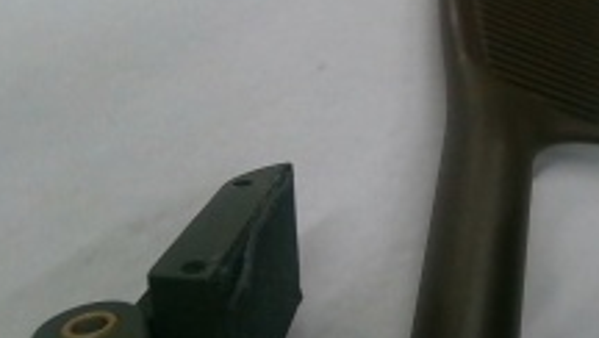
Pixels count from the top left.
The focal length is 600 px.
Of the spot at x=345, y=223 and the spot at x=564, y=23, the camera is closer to the spot at x=345, y=223.
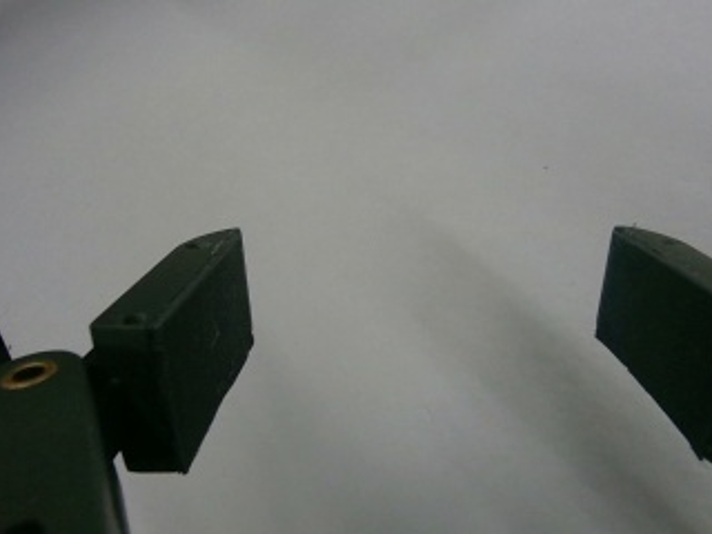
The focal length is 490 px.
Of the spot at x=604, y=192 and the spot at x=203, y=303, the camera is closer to the spot at x=203, y=303.
